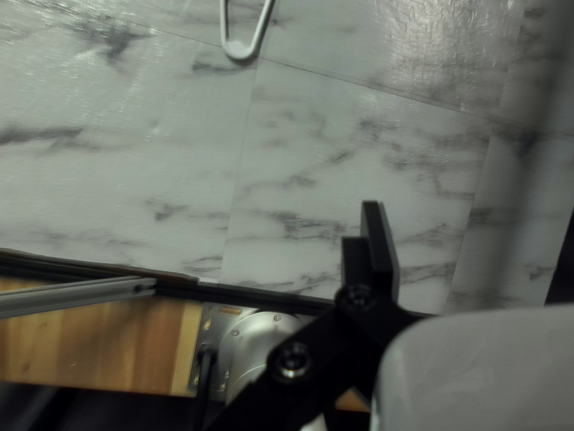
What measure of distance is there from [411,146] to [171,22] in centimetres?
30.0

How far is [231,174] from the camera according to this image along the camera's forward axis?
1.596 feet

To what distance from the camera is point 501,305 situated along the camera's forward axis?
56.8cm

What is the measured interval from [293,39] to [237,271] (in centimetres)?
27.0

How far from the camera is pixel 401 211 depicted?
523 mm

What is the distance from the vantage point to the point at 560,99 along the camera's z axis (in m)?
0.53

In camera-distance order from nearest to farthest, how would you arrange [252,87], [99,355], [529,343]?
1. [529,343]
2. [252,87]
3. [99,355]

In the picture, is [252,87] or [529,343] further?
[252,87]

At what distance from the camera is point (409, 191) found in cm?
52.0

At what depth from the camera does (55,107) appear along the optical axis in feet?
1.47

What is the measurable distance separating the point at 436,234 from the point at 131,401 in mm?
429

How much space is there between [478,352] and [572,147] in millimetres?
603

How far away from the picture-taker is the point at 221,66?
1.519 ft

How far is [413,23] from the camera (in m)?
0.48

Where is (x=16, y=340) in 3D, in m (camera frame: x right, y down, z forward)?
(-0.296, 0.138, 0.492)

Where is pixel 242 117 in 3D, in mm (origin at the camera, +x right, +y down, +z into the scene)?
(-48, -108, 476)

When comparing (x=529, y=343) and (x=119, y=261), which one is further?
(x=119, y=261)

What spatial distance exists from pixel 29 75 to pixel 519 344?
0.50 meters

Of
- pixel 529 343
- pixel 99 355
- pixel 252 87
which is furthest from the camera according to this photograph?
pixel 99 355

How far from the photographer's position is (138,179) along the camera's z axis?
1.553ft

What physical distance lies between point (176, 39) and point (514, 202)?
459 millimetres

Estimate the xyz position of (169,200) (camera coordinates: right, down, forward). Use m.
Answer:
(-0.129, -0.017, 0.482)
